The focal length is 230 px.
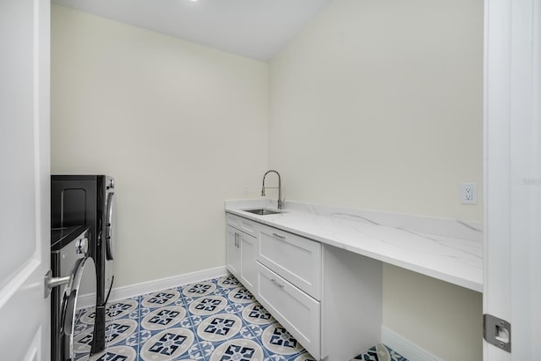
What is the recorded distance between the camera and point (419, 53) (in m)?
1.45

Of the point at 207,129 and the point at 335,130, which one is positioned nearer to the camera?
the point at 335,130

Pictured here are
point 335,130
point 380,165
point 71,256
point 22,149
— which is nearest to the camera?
point 22,149

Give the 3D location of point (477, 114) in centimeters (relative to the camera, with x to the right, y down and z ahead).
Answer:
(107, -34, 119)

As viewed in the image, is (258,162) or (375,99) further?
(258,162)

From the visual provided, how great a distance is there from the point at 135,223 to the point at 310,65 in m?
2.40

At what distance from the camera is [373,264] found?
1570mm

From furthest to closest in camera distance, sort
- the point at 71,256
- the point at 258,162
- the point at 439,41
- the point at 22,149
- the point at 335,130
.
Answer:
the point at 258,162, the point at 335,130, the point at 439,41, the point at 71,256, the point at 22,149

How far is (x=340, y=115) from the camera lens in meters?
2.01

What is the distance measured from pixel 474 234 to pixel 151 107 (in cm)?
280

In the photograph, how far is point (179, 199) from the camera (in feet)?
8.48

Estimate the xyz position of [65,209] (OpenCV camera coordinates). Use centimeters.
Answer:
(-124, 18, 141)

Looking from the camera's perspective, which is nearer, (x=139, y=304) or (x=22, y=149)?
(x=22, y=149)

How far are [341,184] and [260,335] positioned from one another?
4.38 ft

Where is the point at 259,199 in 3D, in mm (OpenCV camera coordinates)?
(-137, 245, 3014)

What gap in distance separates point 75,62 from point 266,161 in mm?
2144

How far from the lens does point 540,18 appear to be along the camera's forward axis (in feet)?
1.26

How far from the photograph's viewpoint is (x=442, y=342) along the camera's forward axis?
1.30 metres

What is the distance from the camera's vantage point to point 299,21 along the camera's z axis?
235 cm

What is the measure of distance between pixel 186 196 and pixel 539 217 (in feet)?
8.65

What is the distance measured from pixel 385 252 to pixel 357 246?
0.13 metres

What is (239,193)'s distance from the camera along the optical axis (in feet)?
9.57

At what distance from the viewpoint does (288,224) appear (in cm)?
171
